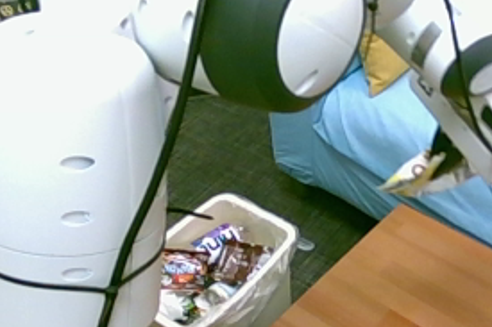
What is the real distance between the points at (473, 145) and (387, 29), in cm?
20.8
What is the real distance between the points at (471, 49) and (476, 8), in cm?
4.7
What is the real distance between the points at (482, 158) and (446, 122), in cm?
7.7
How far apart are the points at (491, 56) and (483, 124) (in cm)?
13.6
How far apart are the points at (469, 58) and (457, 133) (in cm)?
21.0
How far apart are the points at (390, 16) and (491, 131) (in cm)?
32.1
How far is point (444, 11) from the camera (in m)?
0.695
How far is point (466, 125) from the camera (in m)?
0.871
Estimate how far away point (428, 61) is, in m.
0.708
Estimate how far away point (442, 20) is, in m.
0.693
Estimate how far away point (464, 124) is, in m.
0.873
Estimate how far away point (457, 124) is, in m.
0.886
